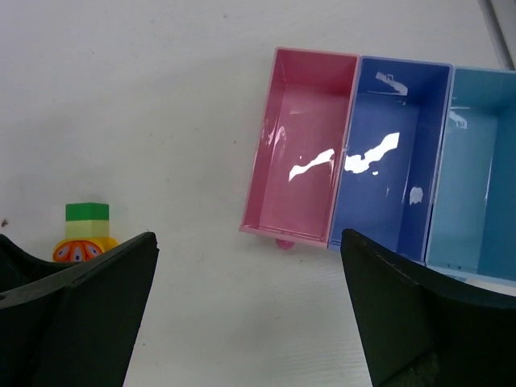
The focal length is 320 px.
As seen in the photo, from the dark green brick at (77, 211) the gripper is off to the right.
Horizontal side of the dark blue bin at (389, 165) where the fingertips appear: left
With the dark blue bin at (389, 165) as the reference, the pink bin at (296, 172) lies to the left in the picture.
Compared with the pink bin at (296, 172), the pale yellow-green brick at (77, 229) sits to the left in the photo.
